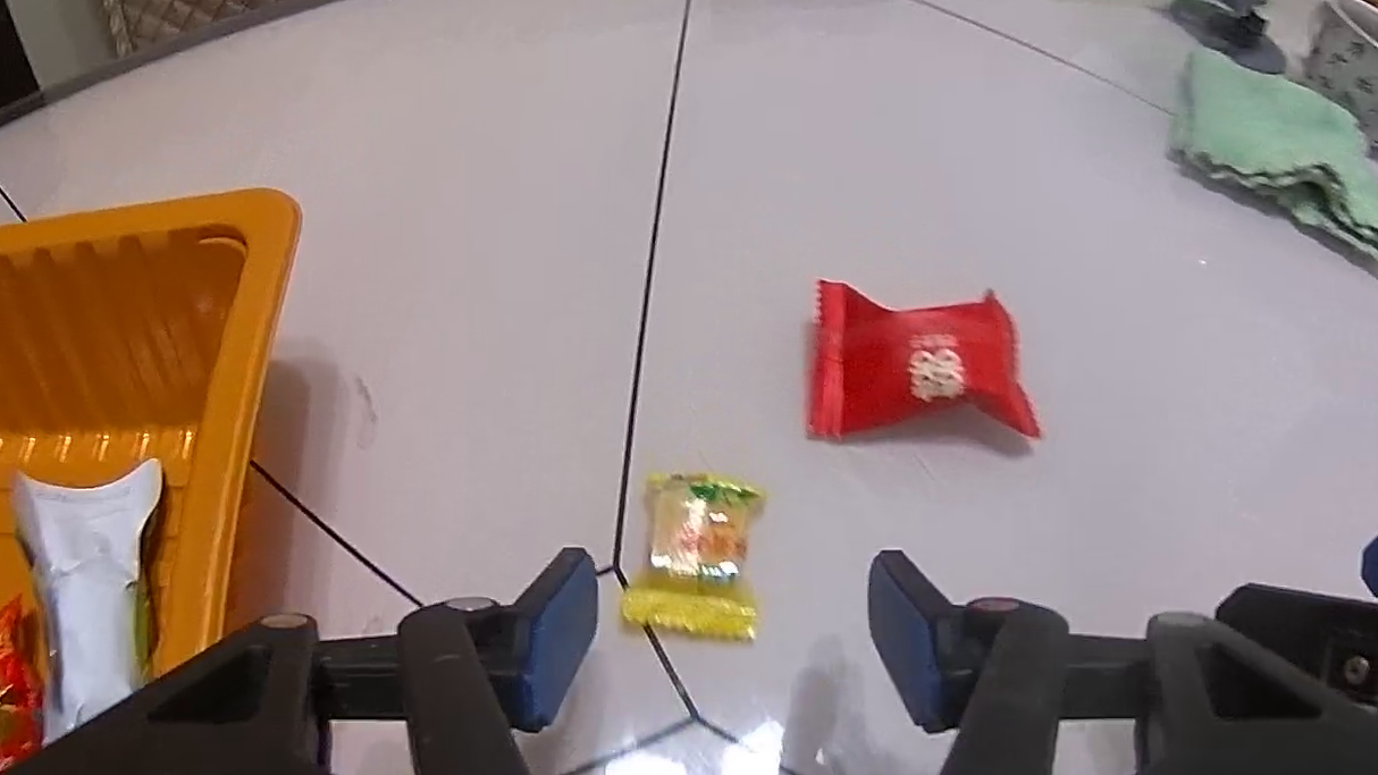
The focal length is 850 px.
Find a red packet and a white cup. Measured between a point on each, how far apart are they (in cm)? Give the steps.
Red packet: pixel (887, 367), depth ≈ 23.4 cm
White cup: pixel (1367, 59), depth ≈ 36.0 cm
Difference across the image ≈ 36.2 cm
Depth difference = 36.0 − 23.4 = 12.6 cm
Distance = √(difference across the image² + depth difference²) = √(36.2² + 12.6²) = 38.3 cm
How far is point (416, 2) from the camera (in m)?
0.380
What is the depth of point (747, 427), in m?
0.244
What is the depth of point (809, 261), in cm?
28.8
